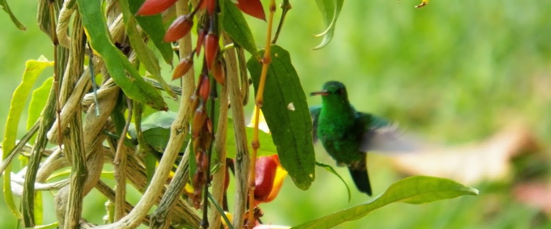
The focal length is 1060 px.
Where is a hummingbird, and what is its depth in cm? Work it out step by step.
Pixel: (351, 132)
Endpoints: (314, 92), (371, 193)
Size in pixels = √((371 - 314)² + (193 - 92)²) = 116 px
Physical size ≈ 8.0 cm
Distance from the camera = focal length · physical size / size in pixels = 1060 · 8.0 / 116 = 73.1 cm
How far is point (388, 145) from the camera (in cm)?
69.8
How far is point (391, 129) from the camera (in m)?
0.705
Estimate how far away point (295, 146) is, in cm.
48.9
